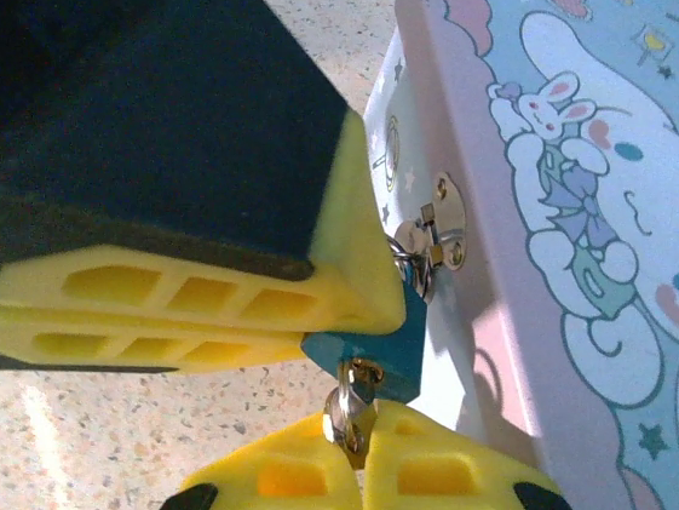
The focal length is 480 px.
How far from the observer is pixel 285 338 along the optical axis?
8.6 cm

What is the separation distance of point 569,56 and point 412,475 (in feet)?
0.369

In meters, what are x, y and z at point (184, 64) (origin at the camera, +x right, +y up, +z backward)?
(-0.019, 0.024, -0.059)

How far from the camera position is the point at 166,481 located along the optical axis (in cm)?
15.6

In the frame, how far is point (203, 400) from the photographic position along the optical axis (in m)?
0.168

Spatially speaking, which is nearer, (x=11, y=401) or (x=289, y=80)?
(x=289, y=80)

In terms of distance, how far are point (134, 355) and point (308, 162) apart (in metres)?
0.045

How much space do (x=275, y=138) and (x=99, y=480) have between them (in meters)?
0.145

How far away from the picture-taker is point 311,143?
0.230 feet

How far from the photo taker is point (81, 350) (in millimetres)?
77

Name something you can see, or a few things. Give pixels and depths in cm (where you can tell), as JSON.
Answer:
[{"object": "tin", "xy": [597, 227]}, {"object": "silvery hasp", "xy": [433, 236], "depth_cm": 11.3}]

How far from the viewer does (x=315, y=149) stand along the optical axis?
0.229 ft

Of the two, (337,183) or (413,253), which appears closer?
(337,183)

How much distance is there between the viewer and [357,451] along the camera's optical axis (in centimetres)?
7.3

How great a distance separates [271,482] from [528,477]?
0.038 metres

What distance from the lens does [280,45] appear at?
75 mm

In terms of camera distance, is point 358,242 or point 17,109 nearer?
point 17,109

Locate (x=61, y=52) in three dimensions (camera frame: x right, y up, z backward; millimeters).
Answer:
(-32, 23, -55)
